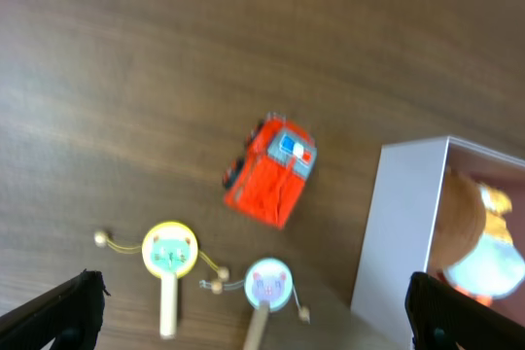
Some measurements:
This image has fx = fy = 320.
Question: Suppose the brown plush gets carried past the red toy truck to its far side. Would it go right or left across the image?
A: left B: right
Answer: A

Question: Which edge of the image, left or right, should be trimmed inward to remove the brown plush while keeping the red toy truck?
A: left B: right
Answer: B

